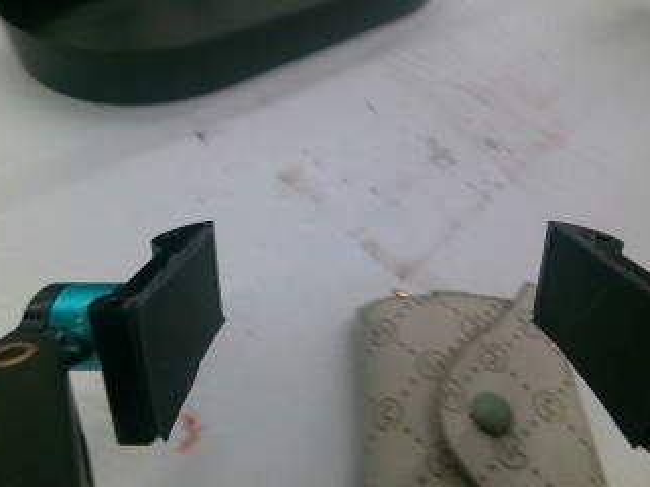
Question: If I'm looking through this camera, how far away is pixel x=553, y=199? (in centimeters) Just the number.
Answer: 20.3

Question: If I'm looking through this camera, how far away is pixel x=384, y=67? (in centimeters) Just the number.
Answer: 26.3

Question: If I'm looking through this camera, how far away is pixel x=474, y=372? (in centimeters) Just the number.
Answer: 13.3

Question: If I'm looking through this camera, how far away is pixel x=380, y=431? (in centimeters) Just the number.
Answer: 12.9

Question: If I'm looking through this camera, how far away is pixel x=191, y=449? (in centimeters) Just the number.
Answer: 13.1

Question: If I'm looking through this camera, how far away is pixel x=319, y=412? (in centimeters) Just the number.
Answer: 13.9

